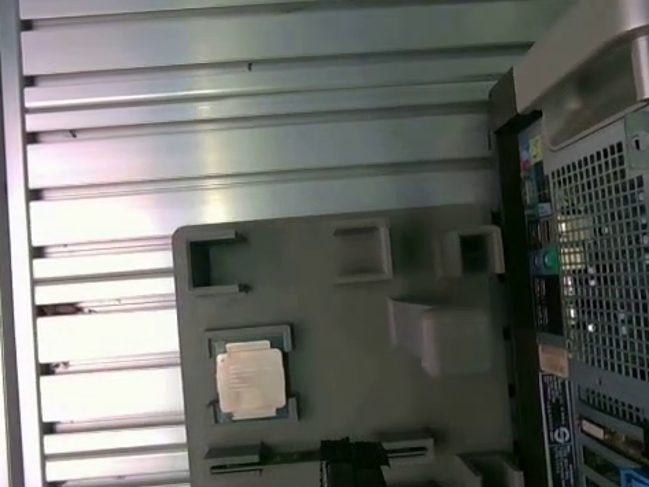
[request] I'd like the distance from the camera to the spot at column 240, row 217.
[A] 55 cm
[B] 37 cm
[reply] B
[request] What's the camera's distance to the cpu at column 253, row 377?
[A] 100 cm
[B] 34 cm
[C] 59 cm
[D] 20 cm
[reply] B
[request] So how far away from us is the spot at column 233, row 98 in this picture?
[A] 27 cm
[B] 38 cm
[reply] B
